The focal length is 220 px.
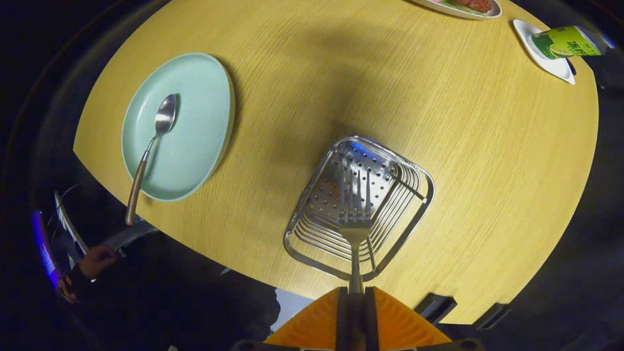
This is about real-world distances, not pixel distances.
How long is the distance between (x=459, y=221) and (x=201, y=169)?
0.324 m

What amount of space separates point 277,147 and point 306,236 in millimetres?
120

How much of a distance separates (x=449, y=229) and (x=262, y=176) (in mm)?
233

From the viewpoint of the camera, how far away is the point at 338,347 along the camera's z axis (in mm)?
63

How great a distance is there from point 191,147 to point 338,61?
0.672ft

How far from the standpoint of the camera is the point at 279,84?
22.8 cm

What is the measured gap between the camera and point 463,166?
208 millimetres

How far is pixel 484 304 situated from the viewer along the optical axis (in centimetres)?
22.8

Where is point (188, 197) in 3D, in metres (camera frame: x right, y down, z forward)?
(-0.174, 0.027, 0.274)

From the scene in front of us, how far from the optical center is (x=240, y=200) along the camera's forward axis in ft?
0.844

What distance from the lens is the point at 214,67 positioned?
0.725 ft

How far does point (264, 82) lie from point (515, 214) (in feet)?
1.225

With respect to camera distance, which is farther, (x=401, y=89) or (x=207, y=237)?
(x=207, y=237)

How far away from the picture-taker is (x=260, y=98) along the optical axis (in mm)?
233

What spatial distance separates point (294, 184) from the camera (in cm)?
24.3

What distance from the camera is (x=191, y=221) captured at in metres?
0.279

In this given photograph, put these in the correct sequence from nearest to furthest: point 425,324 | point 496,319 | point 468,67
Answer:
point 425,324
point 468,67
point 496,319

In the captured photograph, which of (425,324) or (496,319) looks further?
(496,319)

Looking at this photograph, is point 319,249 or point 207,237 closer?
point 319,249

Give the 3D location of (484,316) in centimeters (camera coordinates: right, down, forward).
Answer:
(29.9, 28.8, 22.5)

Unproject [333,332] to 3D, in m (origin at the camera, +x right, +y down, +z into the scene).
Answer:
(0.006, 0.080, 0.076)

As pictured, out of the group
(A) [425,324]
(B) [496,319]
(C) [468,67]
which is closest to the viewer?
(A) [425,324]

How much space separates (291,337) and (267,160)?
0.201m
